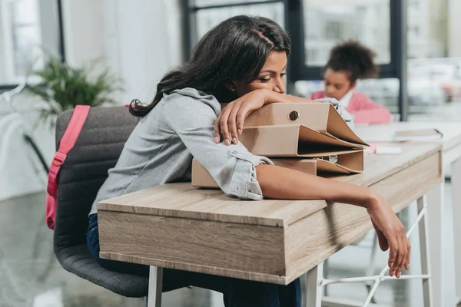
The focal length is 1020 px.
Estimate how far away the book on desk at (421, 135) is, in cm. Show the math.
Edges: (394, 135), (442, 133)
Physical size ≈ 19.9 cm
Size in the image = √((442 − 394)² + (135 − 133)²) = 48 px
Depth = focal length × physical size ÷ size in the image = 1020 × 19.9 ÷ 48 = 422.9 cm
